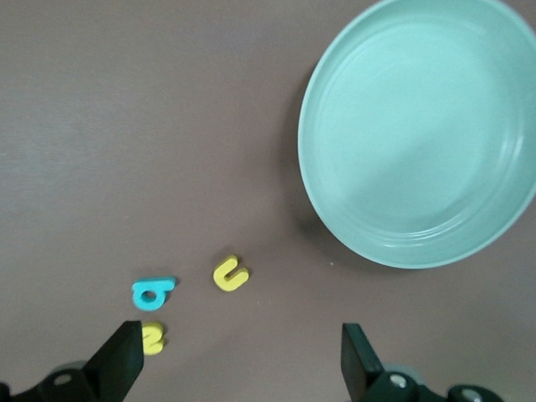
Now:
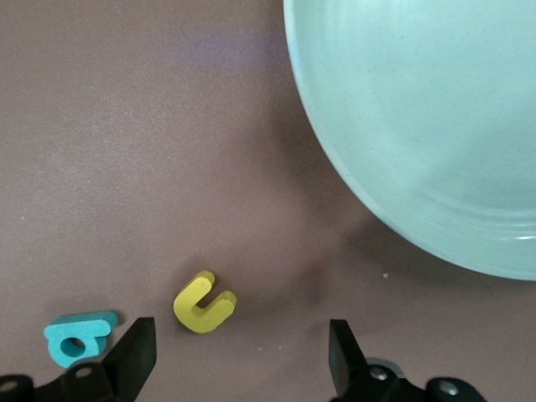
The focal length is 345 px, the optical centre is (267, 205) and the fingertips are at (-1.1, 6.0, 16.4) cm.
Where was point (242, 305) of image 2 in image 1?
[252, 275]
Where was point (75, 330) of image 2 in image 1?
[151, 286]
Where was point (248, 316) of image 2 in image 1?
[254, 282]
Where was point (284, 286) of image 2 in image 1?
[274, 265]
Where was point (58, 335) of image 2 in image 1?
[140, 289]
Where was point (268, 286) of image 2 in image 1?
[266, 265]
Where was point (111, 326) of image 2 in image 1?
[174, 284]
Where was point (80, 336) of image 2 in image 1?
[154, 290]
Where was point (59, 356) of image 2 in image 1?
[138, 302]
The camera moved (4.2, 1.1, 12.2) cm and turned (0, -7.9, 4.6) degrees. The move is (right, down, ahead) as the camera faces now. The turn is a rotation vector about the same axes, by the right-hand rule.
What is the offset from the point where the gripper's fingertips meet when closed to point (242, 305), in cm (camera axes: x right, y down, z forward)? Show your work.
Same point in image 1: (252, 275)
Lens distortion: small
With the camera's turn undone = (252, 275) rotated by (0, 7.9, -4.6) degrees = (305, 274)
Shift in x = 305 - 242 = 63 px
Pixels from centre = 305 - 267 = 38 px
Depth = (focal length × move right - pixels from centre × move ahead) / shift = (345 × 4.2 - 38 × 12.2) / 63 = (1449 - 463.6) / 63 = 985.4 / 63 = 15.6 cm
Right of the camera = (x - centre x) × depth / focal length = (242 - 267) × 15.6 / 345 = -1.1 cm
Down from the camera = (y - centre y) × depth / focal length = (305 - 205) × 15.6 / 345 = 4.5 cm
Offset = (right, down, depth) - fingertips = (-1.1, 4.5, 15.6) - (-1.1, 6.0, 16.4) = (0.0, -1.5, -0.8) cm
Would the fingertips close on that exact spot? maybe
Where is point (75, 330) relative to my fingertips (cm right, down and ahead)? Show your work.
Same point in image 1: (151, 286)
Lens distortion: small
With the camera's turn undone = (151, 286) rotated by (0, 7.9, -4.6) degrees = (208, 290)
Shift in x = 208 - 75 = 133 px
Pixels from centre = 208 - 267 = -59 px
Depth = (focal length × move right - pixels from centre × move ahead) / shift = (345 × 4.2 - (-59) × 12.2) / 133 = (1449 - (-719.8)) / 133 = 2168.8 / 133 = 16.3 cm
Right of the camera = (x - centre x) × depth / focal length = (75 - 267) × 16.3 / 345 = -9.1 cm
Down from the camera = (y - centre y) × depth / focal length = (330 - 205) × 16.3 / 345 = 5.9 cm
Offset = (right, down, depth) - fingertips = (-9.1, 5.9, 16.3) - (-1.1, 6.0, 16.4) = (-8.0, -0.1, -0.1) cm
Would the fingertips close on that exact spot? no
